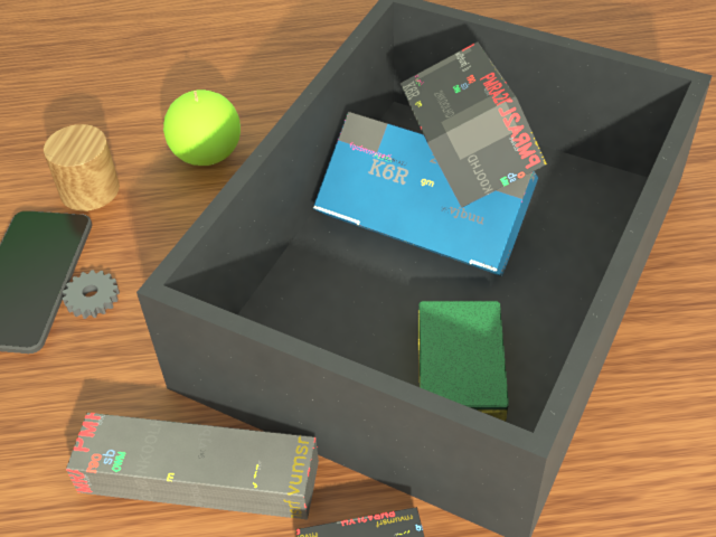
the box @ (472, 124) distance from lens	73 cm.
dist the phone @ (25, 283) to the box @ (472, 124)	40 cm.
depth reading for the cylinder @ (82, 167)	87 cm.
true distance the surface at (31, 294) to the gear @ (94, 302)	6 cm.
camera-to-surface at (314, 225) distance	88 cm.
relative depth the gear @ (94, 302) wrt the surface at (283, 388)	14 cm.
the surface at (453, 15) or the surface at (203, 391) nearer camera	The surface at (203, 391).
